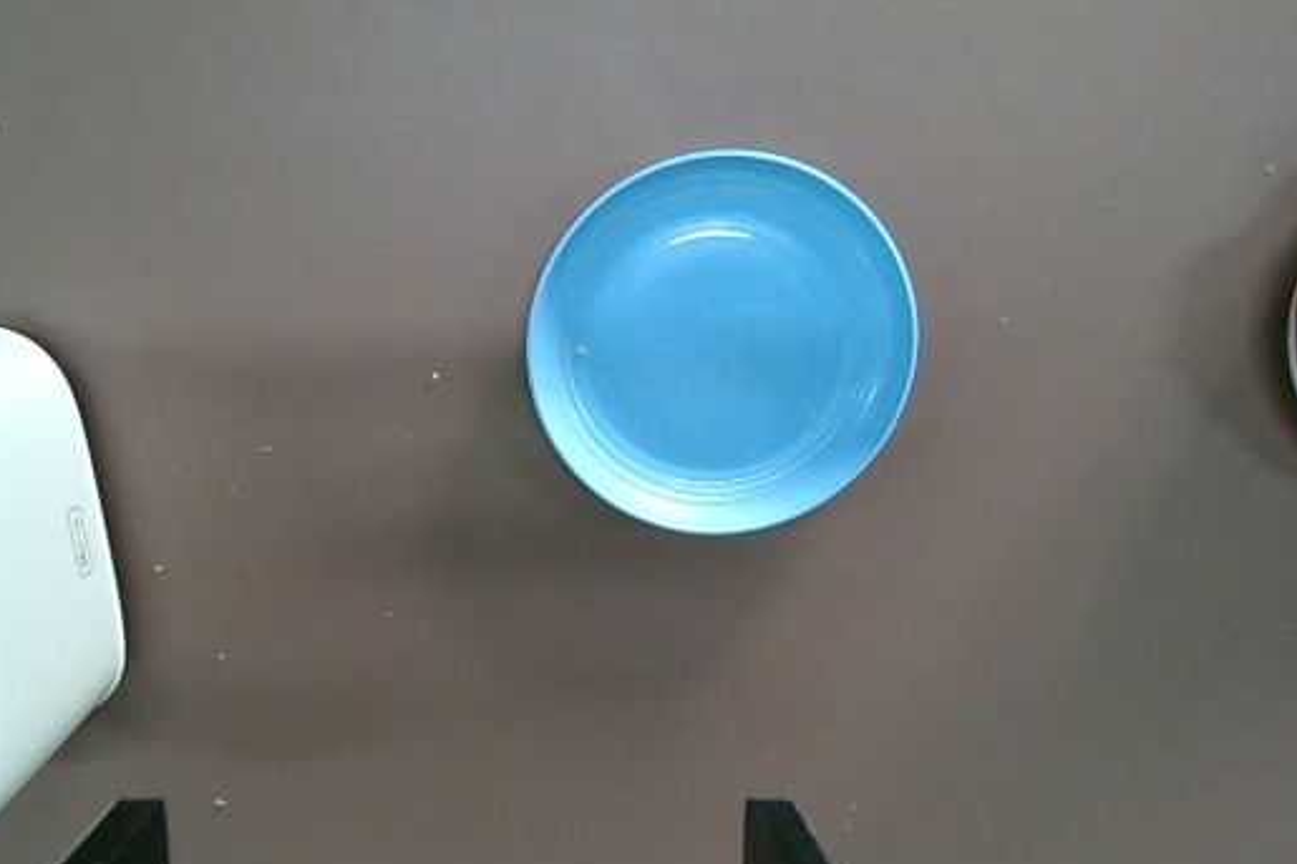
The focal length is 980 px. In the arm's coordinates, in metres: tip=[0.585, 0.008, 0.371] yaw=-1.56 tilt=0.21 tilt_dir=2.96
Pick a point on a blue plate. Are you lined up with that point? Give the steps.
Blue plate: at (724, 338)
Where the gripper would land: (528, 368)
Error right in the picture: about 0.102 m
Error up in the picture: about 0.010 m
Picture right, in the arm's axes = (cos(yaw), sin(yaw)) = (cos(-1.56), sin(-1.56)) = (0.011, -1.000)
Picture up, in the arm's axes = (-sin(yaw), cos(yaw)) = (1.000, 0.011)
Move = error right * picture right + error up * picture up = 0.102 * (0.011, -1.000) + 0.010 * (1.000, 0.011) = (0.011, -0.102) m
New position = tip + move = (0.585, 0.008) + (0.011, -0.102) = (0.596, -0.094) m
Length of the move = sqrt(0.011^2 + (-0.102)^2) = 0.103 m
Lined up (within 0.02 m)? 0.103 >= 0.02, so no
